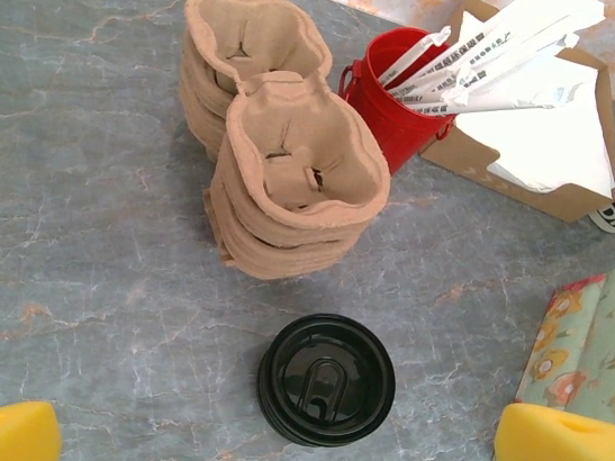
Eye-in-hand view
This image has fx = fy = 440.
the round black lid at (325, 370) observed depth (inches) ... 12.5
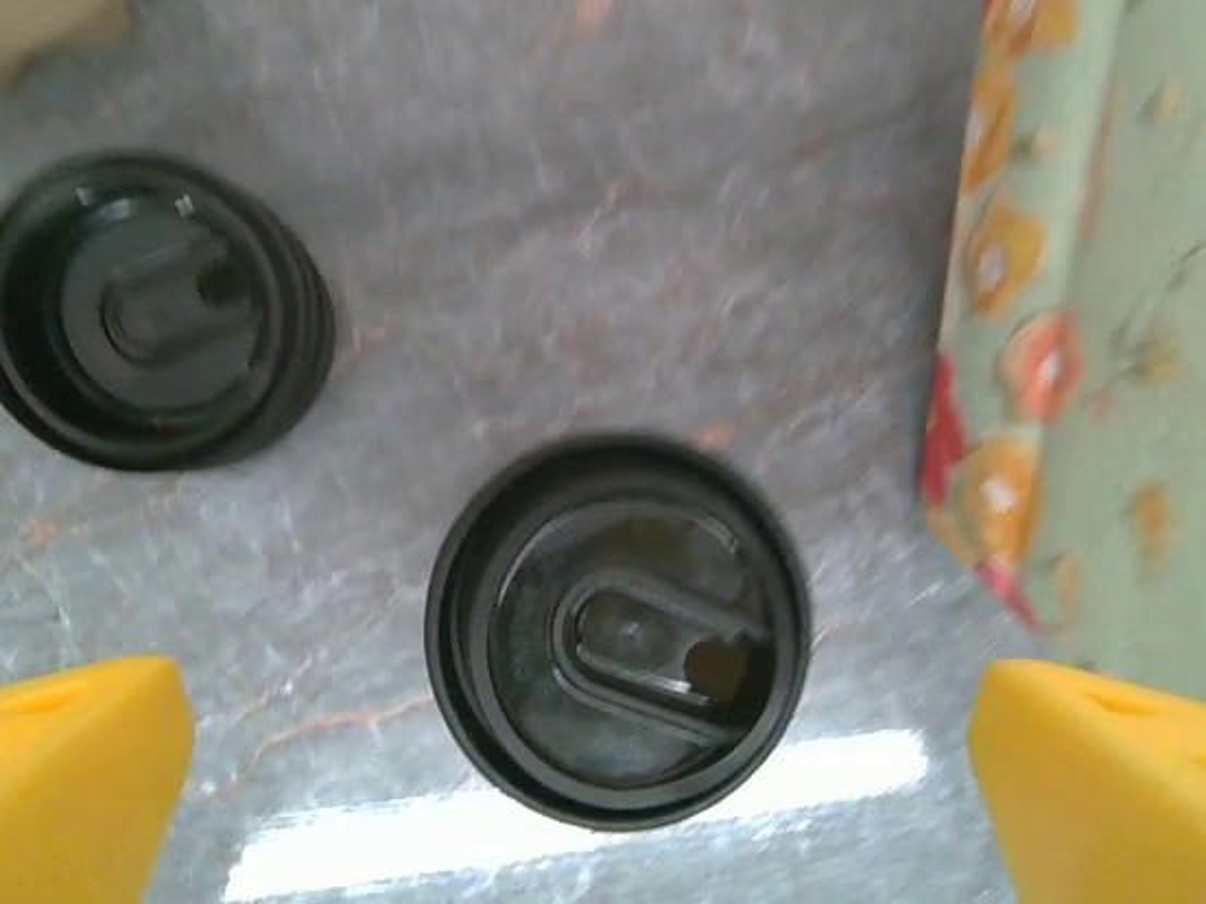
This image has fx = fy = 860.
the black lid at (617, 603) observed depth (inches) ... 7.3
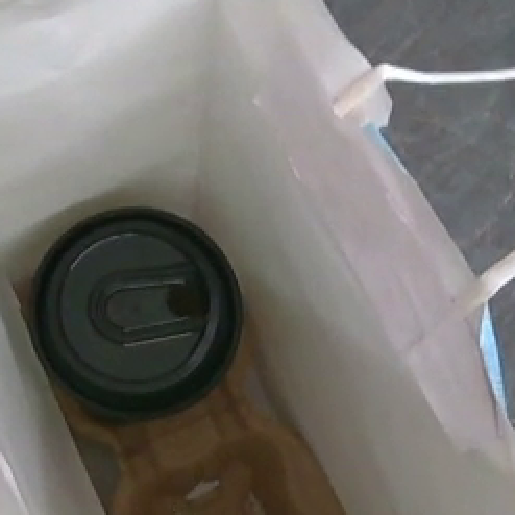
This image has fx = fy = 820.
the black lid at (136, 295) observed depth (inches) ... 13.2
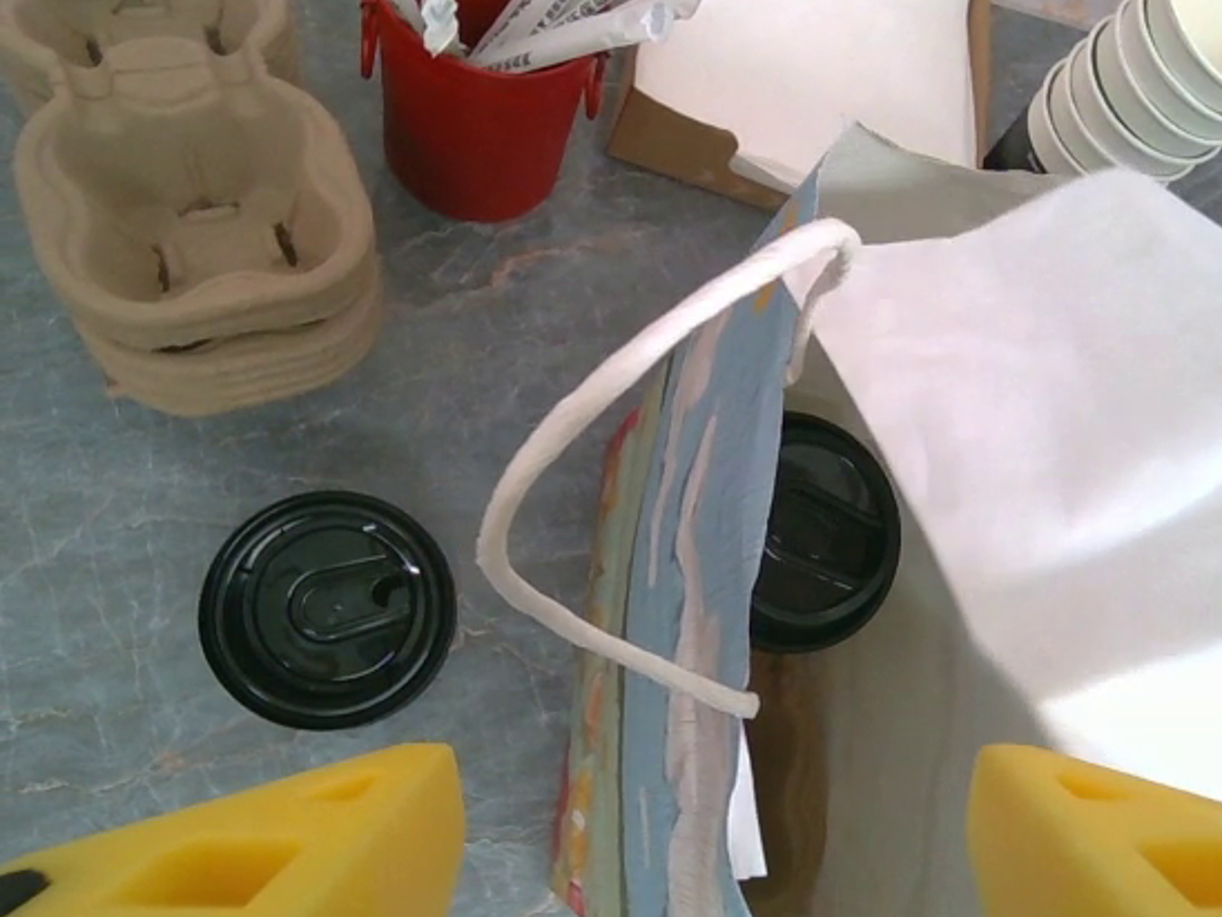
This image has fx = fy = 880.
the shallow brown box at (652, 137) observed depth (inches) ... 18.5
